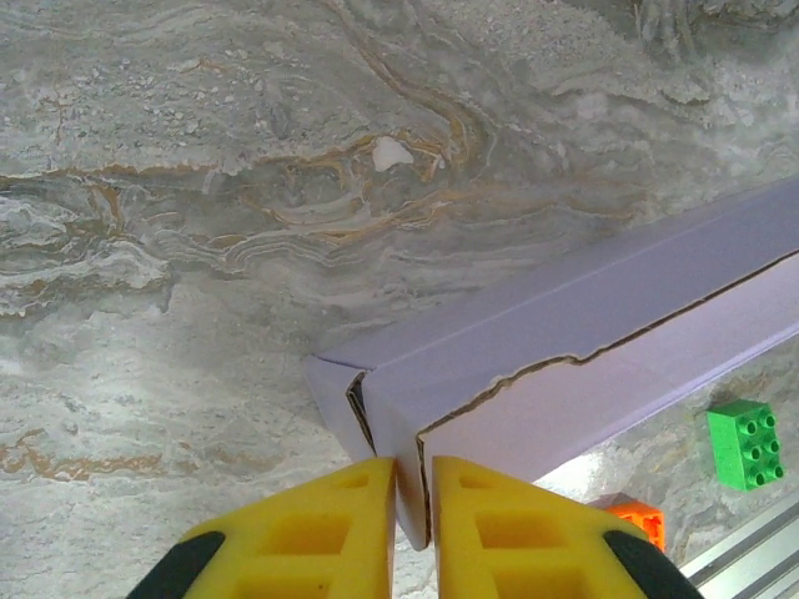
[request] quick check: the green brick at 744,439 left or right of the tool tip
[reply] Right.
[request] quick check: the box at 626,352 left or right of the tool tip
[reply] Right.
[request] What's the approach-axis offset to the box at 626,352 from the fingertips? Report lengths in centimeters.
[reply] Around 3.3 cm.
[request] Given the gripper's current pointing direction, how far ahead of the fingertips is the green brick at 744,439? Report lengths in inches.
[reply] Around 6.5 in.
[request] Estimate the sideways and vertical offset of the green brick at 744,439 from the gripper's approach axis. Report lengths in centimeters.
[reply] Right 20.5 cm, down 13.4 cm.
